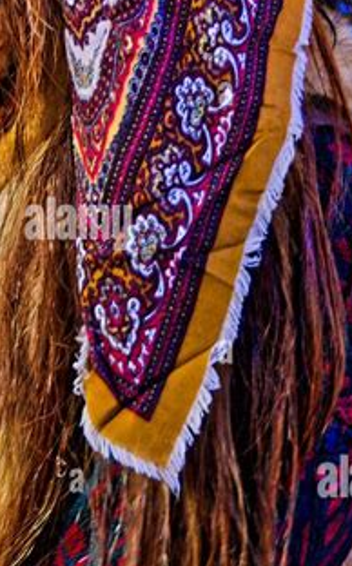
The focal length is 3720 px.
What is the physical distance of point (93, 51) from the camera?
116 inches

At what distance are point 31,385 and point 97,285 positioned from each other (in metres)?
0.29

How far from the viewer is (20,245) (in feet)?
10.7

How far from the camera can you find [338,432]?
123 inches

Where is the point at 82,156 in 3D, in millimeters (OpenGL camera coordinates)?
(-75, 102, -2999)

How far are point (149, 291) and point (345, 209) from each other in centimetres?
25

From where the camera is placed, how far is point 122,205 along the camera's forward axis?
9.63 ft

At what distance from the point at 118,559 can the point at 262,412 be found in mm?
173

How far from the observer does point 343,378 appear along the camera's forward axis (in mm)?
3101

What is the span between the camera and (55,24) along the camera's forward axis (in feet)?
10.1

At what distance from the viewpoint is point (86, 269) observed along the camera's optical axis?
2.99m

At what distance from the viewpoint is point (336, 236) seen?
3122mm

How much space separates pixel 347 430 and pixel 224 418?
139mm

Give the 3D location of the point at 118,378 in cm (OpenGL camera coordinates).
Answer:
(-5, -8, -296)

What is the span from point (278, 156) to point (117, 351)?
0.67 ft

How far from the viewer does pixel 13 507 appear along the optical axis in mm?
3252

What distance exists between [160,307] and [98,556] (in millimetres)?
225

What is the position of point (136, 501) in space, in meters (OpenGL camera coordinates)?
(-0.03, -0.18, -3.01)
